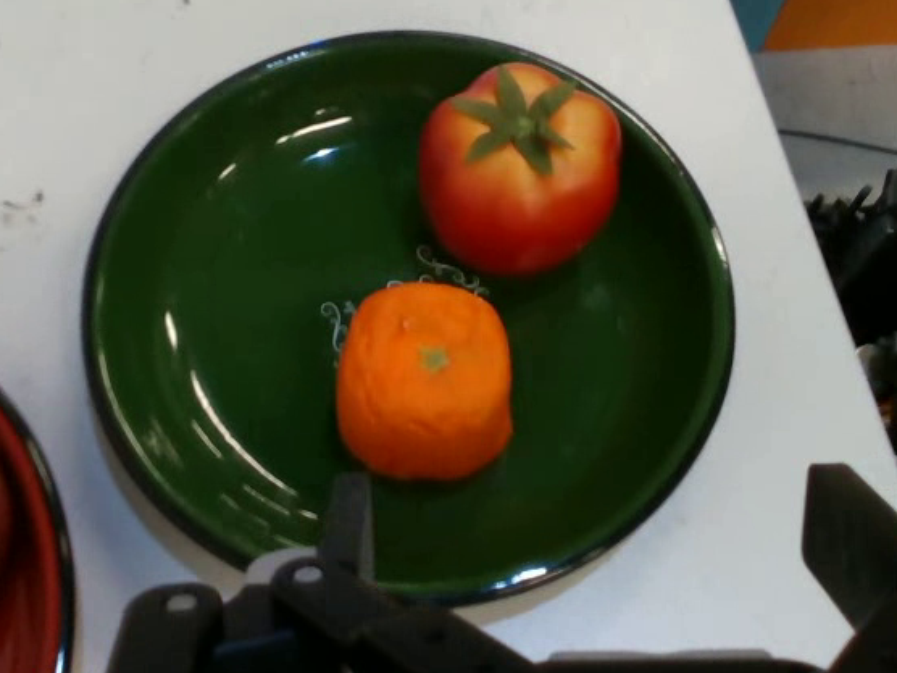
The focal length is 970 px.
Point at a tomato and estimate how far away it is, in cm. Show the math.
Pixel: (520, 152)
Edges: (520, 63), (520, 273)
Size in pixels = 273 - 63 = 210 px
Actual size ~ 7.4 cm
Distance from the camera = focal length * actual size / size in pixels = 970 * 7.4 / 210 = 34.2 cm
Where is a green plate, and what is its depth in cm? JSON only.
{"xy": [265, 212], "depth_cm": 38.4}
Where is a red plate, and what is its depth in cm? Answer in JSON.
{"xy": [0, 664], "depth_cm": 30.7}
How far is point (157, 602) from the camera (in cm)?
12.2
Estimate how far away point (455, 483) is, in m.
0.335
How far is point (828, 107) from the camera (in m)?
1.140
